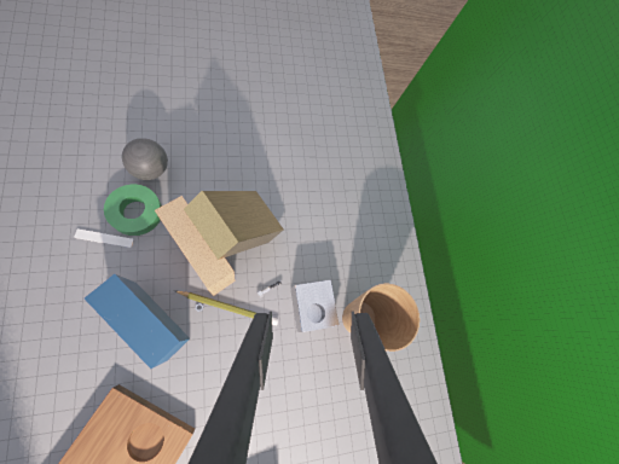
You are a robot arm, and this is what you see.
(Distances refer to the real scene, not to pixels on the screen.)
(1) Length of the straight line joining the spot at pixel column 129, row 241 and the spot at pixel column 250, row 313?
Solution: 8 inches.
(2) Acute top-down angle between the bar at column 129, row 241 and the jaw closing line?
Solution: 8 deg.
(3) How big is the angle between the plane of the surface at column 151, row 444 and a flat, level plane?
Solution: 0 deg.
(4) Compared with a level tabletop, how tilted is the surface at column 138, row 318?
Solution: 0 deg.
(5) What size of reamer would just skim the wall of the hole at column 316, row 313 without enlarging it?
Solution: 1 inch.
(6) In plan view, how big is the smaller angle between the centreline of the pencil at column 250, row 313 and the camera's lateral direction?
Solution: 16 deg.
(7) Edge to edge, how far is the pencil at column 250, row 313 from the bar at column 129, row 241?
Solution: 3 inches.
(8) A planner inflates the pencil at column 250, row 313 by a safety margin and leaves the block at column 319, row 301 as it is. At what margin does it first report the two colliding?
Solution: 1 inch.
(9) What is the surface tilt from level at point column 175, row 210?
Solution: 0 deg.
